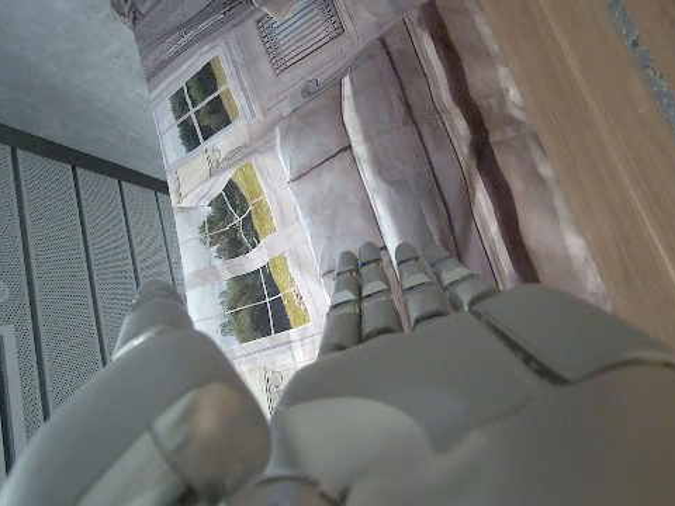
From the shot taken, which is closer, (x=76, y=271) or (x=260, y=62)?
(x=260, y=62)

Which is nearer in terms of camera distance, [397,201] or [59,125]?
[397,201]

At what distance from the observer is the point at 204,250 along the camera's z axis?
794 millimetres

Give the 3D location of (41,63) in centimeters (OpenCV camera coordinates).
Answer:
(-97.3, -57.3, 109.4)

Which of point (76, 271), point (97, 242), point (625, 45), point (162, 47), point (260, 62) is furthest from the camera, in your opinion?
point (97, 242)

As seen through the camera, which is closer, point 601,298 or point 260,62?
point 601,298

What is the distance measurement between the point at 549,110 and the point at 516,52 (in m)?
0.11

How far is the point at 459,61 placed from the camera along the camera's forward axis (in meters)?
0.58

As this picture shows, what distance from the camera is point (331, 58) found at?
2.377 ft

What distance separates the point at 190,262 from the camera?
0.79 metres

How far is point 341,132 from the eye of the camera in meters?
0.60

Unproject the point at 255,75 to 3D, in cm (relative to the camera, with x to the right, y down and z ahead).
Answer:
(-19.8, -39.7, 78.3)

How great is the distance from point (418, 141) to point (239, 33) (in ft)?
1.84

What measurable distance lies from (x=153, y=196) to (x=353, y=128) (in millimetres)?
1576

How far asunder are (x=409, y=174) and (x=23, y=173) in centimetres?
148.4

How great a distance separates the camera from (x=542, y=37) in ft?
1.39

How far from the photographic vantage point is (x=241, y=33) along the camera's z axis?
806mm

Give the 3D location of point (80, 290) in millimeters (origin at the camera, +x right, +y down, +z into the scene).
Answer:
(-997, 135, 1267)

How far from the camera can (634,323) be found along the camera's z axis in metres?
0.42

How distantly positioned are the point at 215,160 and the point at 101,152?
44.32 inches

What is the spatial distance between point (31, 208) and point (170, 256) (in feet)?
1.90

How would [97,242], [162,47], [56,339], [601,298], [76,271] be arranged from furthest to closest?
[97,242] → [76,271] → [56,339] → [162,47] → [601,298]

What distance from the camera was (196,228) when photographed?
81.2 cm
